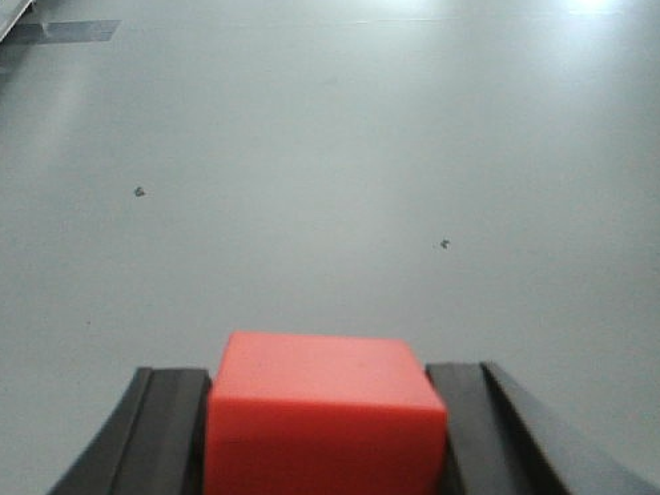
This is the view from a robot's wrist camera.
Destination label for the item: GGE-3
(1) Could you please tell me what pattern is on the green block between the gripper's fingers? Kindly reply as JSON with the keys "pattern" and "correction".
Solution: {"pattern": null, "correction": "The block between the fingers is red, not green, and it looks plain."}
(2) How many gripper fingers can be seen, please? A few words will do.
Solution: Two gripper fingers.
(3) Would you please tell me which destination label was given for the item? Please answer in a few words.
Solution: GGE-3
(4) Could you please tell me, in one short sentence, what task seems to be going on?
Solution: The gripper seems to be holding an object above a smooth surface, perhaps to move or place it.
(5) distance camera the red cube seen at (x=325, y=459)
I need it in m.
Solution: 0.09
